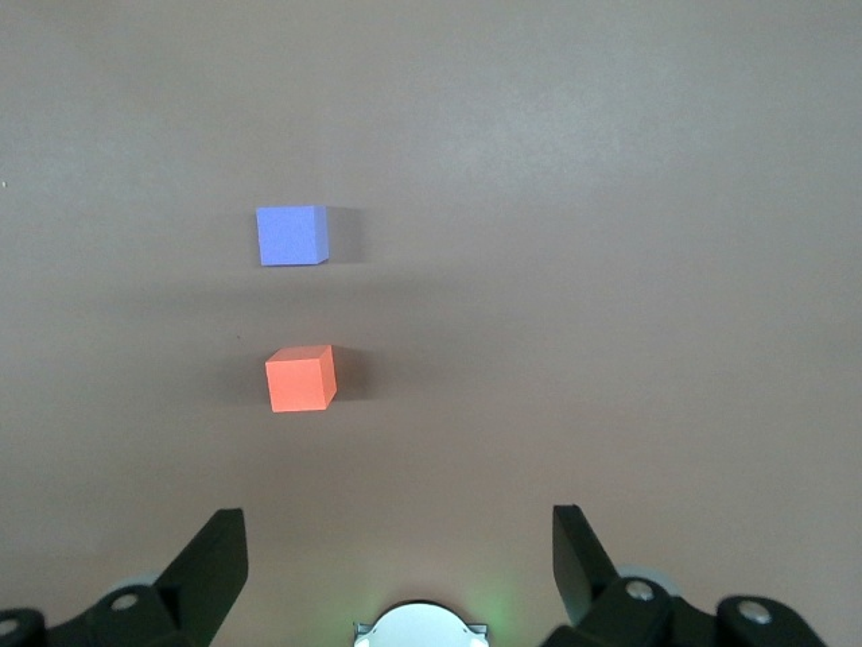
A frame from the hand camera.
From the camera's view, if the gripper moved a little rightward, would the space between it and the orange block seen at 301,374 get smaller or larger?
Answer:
larger
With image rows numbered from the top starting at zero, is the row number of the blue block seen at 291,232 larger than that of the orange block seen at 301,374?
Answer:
no
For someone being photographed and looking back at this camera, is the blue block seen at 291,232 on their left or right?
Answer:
right
